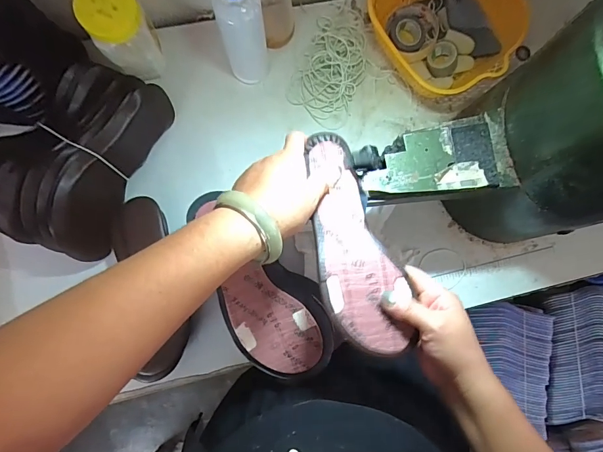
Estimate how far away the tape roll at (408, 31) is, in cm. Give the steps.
Edge pixels: (405, 9), (405, 53)
Actual size ≈ 6.7 cm
Size in pixels = 53 - 9 = 44 px
Focal length ≈ 370 px
Distance = focal length · actual size / size in pixels = 370 · 6.7 / 44 = 56.3 cm
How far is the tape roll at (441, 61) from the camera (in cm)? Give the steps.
Edge pixels: (441, 40), (441, 78)
Actual size ≈ 5.9 cm
Size in pixels = 78 - 40 = 38 px
Distance = focal length · actual size / size in pixels = 370 · 5.9 / 38 = 57.4 cm
